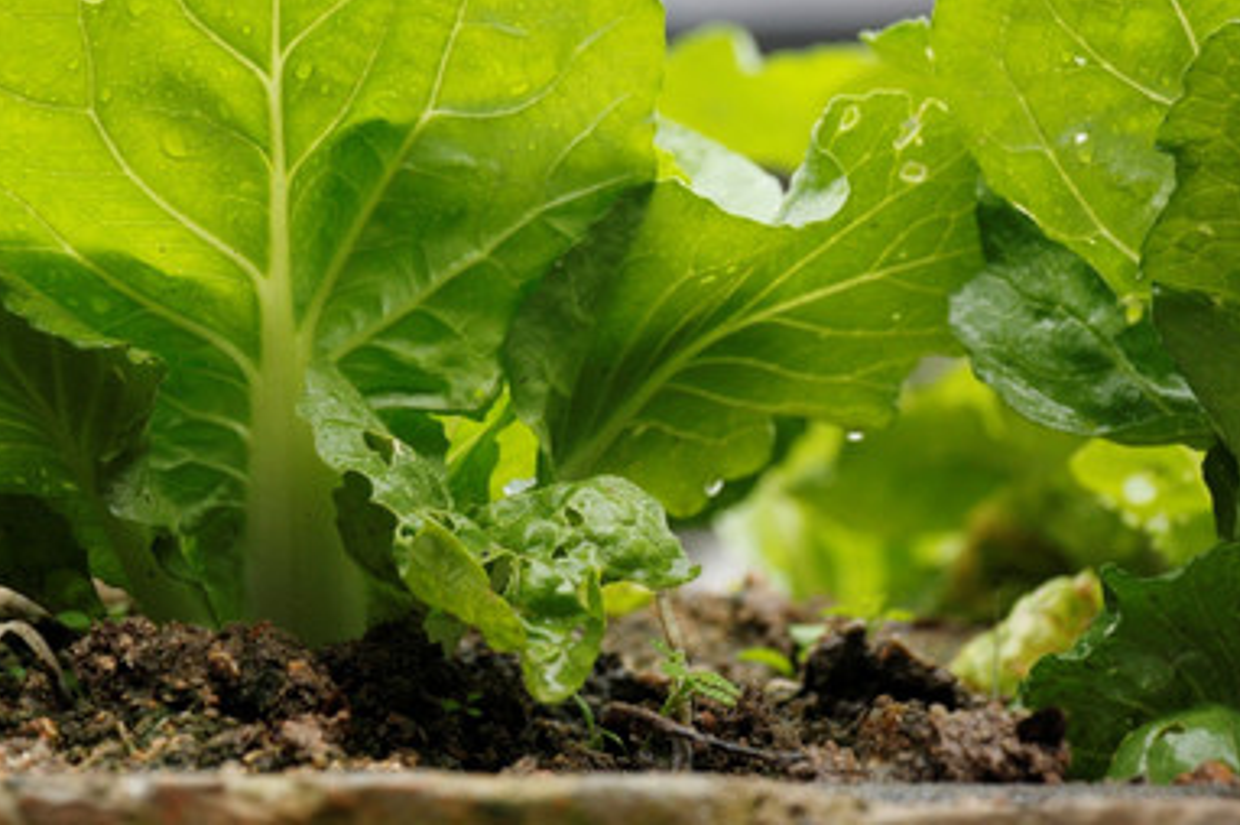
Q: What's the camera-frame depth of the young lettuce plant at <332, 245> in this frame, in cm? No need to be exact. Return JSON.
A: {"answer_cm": 56}
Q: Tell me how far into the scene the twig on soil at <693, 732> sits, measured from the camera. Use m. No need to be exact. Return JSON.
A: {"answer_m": 0.53}
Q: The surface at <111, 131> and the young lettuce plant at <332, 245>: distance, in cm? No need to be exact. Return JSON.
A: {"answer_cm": 5}
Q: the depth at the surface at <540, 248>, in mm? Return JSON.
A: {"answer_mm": 564}
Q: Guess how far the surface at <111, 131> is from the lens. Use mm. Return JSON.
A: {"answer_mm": 533}
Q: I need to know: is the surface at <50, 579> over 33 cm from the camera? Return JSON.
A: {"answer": true}
